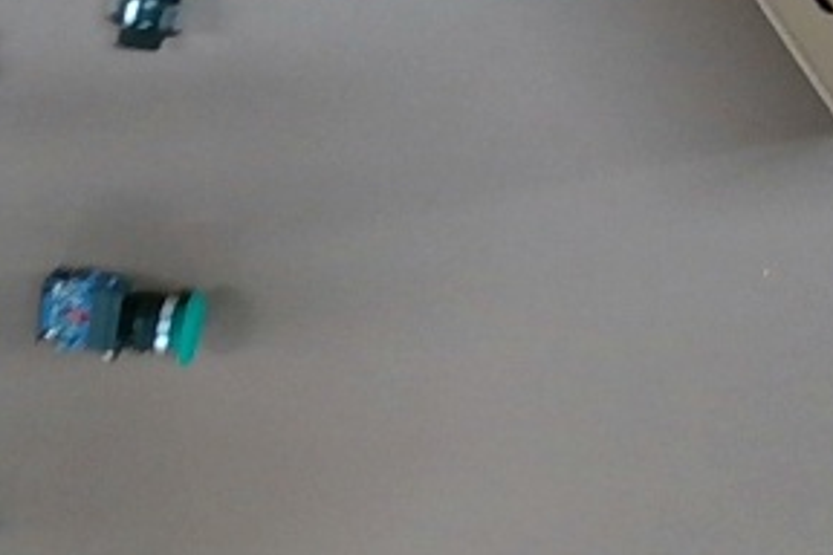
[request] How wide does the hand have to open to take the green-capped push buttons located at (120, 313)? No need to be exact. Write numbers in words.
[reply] four centimetres
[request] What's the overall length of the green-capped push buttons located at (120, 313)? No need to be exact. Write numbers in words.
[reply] eight centimetres
